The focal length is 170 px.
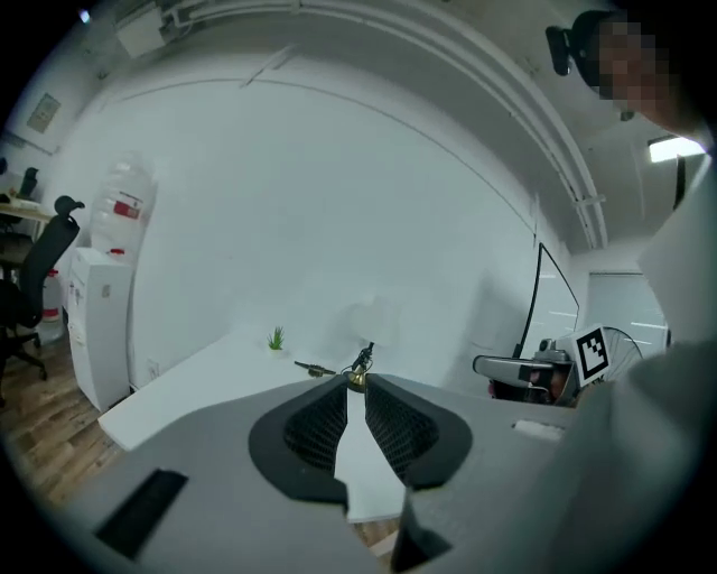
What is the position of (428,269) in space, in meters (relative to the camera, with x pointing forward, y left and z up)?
(0.887, -0.383, 0.103)

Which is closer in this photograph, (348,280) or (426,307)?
(348,280)

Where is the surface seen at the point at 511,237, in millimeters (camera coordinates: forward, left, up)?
(1088, -1262, 424)

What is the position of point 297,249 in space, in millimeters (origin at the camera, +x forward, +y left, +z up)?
(727, 276, 175)

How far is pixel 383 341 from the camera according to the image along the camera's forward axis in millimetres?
643

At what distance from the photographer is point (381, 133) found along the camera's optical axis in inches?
32.36

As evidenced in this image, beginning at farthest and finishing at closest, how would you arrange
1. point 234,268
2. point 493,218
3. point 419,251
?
point 493,218, point 419,251, point 234,268

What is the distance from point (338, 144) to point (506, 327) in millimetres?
1723

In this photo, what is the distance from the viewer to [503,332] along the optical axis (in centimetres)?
105.8

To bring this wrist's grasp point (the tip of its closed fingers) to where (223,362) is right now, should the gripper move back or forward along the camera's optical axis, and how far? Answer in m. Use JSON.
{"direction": "forward", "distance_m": 0.330}

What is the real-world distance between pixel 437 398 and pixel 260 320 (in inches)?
30.98

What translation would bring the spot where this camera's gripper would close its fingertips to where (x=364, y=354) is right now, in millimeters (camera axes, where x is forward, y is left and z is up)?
(576, -17, -228)

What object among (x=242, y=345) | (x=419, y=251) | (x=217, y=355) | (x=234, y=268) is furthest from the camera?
(x=419, y=251)

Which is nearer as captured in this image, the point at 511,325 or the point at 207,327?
the point at 207,327

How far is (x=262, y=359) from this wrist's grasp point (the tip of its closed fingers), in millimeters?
637

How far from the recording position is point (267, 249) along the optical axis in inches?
27.38

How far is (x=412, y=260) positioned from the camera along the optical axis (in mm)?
863

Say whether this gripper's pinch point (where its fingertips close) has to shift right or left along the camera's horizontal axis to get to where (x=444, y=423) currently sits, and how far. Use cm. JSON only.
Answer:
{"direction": "right", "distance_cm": 2.5}

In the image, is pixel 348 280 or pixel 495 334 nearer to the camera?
pixel 348 280

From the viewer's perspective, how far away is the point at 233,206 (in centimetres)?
64.9

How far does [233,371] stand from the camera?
0.429 m

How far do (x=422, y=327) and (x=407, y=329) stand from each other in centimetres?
9.9

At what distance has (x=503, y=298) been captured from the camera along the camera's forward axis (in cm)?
105.2

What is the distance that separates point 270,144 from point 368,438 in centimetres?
131.5

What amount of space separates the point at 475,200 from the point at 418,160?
50.4 centimetres

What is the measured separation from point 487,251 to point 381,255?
0.822 meters

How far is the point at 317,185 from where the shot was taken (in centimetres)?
74.5
